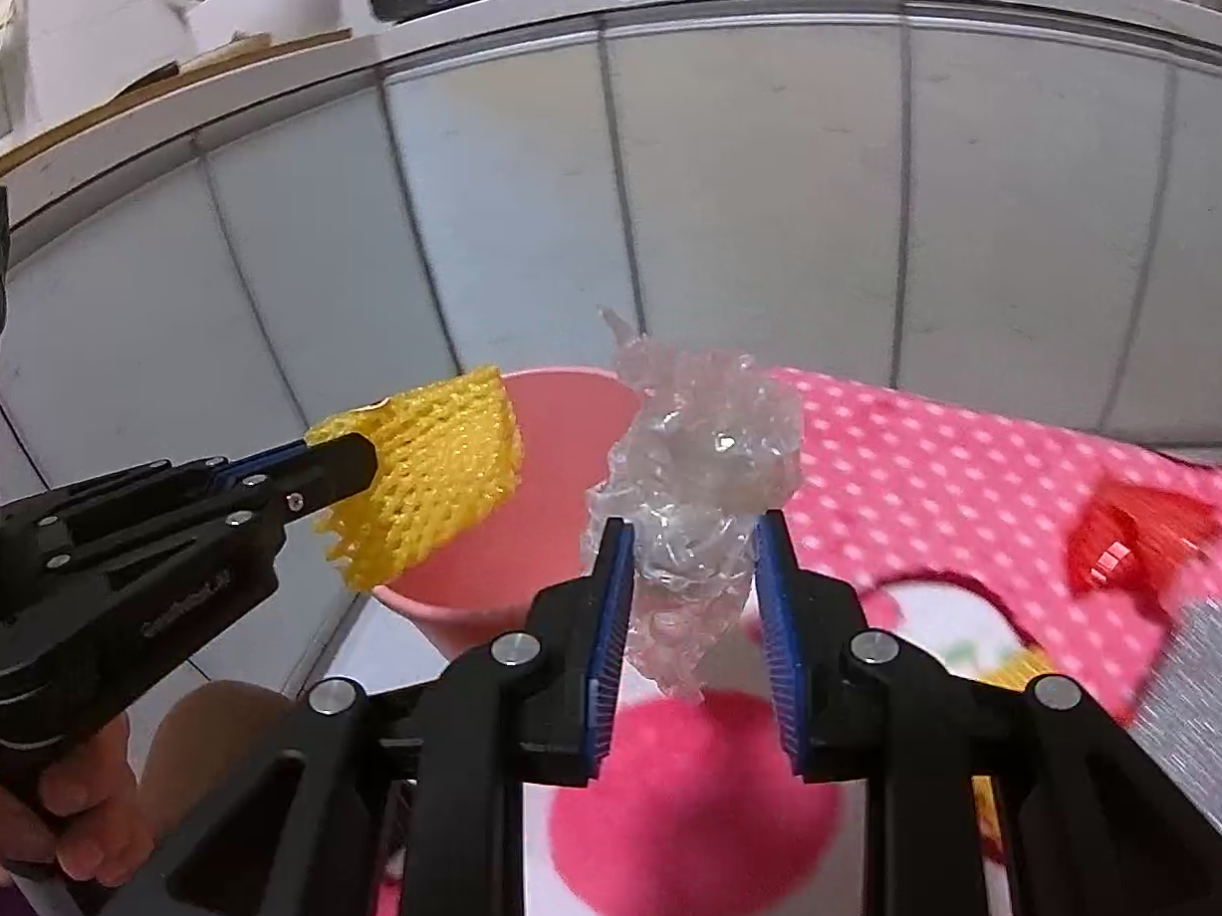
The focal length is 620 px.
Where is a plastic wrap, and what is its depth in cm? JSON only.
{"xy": [709, 453], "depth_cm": 12.7}
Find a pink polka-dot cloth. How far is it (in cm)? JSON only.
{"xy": [914, 489], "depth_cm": 31.3}
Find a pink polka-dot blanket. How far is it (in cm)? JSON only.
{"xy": [698, 879], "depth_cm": 16.3}
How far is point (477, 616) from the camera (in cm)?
26.0
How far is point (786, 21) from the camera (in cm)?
66.8
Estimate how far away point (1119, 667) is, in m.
0.203
